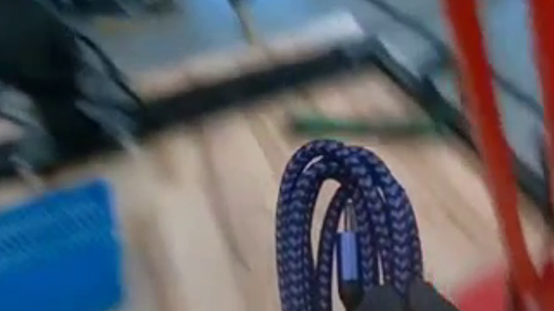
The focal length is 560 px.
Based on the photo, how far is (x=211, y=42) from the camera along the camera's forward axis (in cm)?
331.6

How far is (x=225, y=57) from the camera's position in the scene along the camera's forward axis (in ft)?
2.640

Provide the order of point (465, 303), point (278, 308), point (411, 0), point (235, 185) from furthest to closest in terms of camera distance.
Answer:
point (411, 0)
point (235, 185)
point (278, 308)
point (465, 303)

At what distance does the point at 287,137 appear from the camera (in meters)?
0.621

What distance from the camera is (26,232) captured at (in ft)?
1.640

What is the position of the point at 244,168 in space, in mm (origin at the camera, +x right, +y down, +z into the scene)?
(-32, 14, 585)

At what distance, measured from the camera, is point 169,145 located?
2.130ft

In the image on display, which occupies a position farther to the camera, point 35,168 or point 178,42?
point 178,42

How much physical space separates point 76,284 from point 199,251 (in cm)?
10.7

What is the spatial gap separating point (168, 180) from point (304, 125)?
15.7cm

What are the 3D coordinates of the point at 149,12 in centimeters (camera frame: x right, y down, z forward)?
(-80.7, -91.0, 385.1)

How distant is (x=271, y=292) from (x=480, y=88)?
0.897 feet

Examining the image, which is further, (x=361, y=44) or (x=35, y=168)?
(x=361, y=44)

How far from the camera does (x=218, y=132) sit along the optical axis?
65.5 cm

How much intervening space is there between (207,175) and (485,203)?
27.9 centimetres

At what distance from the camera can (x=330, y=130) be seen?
0.611 meters

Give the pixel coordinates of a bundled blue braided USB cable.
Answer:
[349,227]

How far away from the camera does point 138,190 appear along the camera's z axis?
587 mm
